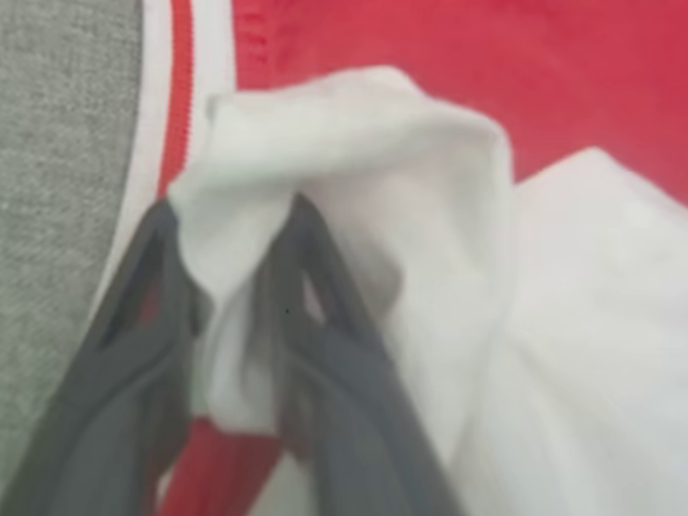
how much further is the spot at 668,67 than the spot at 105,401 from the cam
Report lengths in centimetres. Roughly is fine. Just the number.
9
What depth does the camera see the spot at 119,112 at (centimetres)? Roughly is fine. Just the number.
12
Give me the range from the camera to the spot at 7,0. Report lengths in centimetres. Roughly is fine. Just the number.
12
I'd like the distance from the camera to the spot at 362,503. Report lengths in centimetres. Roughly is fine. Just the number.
7
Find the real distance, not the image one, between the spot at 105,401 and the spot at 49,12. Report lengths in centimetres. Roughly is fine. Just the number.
8
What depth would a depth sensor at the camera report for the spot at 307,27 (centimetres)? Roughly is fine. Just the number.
13
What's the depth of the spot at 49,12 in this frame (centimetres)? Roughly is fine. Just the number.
12
